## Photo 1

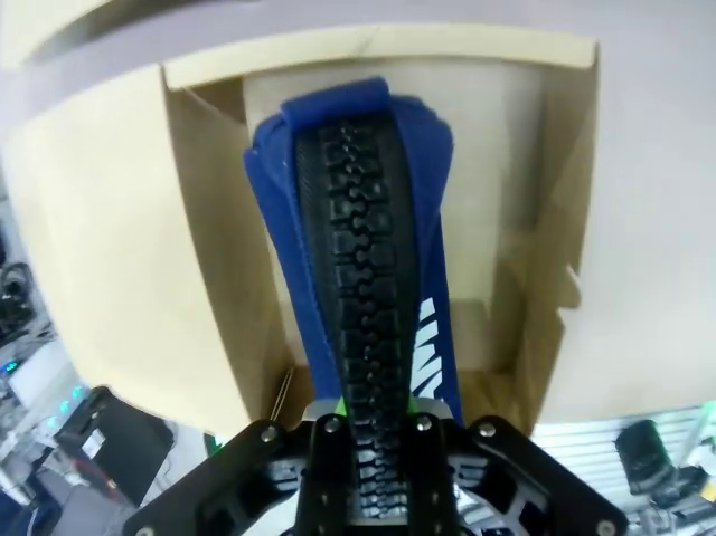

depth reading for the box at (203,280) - 7.8 in
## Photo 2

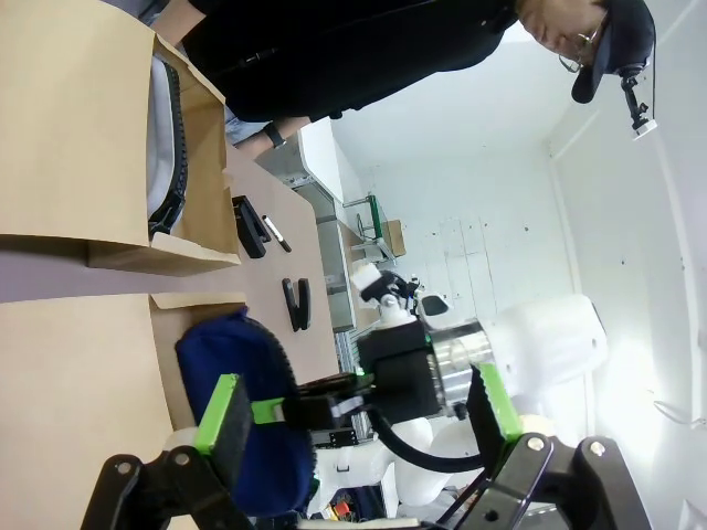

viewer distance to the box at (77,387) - 8.8 in
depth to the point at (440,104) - 102.1 in
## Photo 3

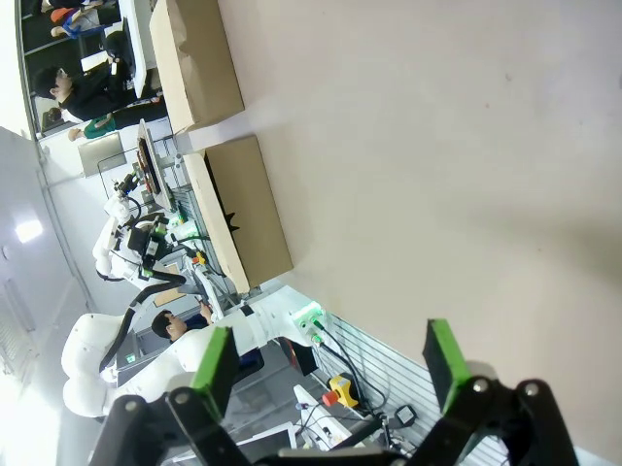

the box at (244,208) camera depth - 22.0 in
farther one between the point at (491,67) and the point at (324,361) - the point at (324,361)
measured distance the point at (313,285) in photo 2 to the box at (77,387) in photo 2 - 33.4 in
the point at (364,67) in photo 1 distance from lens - 8.4 in
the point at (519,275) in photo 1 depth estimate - 10.4 in
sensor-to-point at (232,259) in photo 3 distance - 22.4 in
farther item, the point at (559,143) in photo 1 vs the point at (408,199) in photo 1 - the point at (559,143) in photo 1
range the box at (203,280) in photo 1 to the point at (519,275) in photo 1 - 8.0 in
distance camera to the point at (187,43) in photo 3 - 18.0 in
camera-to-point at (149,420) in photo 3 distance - 3.4 in
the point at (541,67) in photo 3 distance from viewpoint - 6.1 in
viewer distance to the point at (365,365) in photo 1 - 3.9 in
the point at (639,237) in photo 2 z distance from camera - 80.9 in
